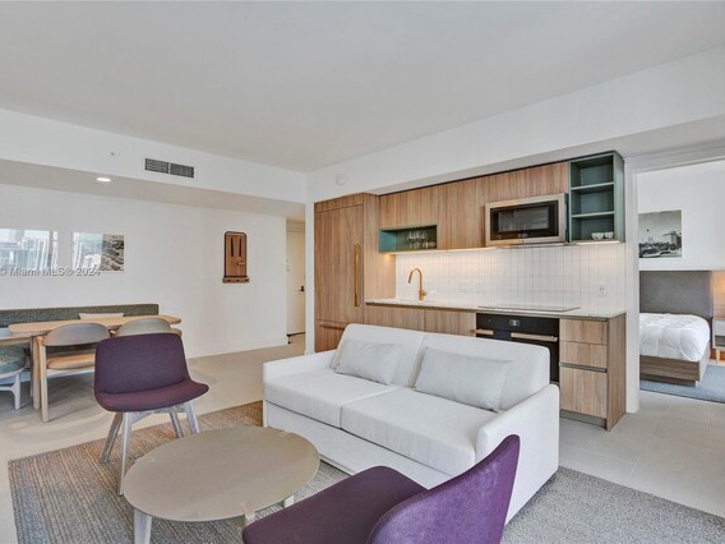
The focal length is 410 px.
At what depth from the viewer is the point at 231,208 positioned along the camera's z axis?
6443 mm

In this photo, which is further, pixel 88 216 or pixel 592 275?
pixel 88 216

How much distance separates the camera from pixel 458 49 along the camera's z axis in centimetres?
279

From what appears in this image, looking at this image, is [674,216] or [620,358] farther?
[674,216]

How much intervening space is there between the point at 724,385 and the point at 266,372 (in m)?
4.98

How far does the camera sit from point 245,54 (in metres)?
2.77

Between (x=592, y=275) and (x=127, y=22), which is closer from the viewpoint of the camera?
(x=127, y=22)

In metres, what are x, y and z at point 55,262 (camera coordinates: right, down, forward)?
(-3.84, -0.12, 4.95)

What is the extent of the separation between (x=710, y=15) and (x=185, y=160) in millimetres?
4714

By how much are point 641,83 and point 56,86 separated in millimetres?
4483

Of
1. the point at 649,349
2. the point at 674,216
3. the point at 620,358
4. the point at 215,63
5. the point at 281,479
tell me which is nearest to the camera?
the point at 281,479

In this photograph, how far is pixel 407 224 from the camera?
506cm

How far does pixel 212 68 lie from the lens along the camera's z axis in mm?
2945

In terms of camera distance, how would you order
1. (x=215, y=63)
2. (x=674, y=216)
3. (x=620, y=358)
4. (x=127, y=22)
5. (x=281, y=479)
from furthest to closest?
(x=674, y=216) → (x=620, y=358) → (x=215, y=63) → (x=127, y=22) → (x=281, y=479)

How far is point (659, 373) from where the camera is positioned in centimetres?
482

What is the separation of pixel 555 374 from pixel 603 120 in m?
2.12

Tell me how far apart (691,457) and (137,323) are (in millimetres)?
4673

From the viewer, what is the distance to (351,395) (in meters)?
2.78

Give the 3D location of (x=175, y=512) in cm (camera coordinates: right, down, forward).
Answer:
(-69, 88, 147)

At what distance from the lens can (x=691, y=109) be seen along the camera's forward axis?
2.93 metres

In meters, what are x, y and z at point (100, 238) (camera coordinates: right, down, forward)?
(-3.51, -0.45, 5.32)

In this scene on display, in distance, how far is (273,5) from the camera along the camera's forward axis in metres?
2.28

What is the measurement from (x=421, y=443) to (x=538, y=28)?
8.34 ft
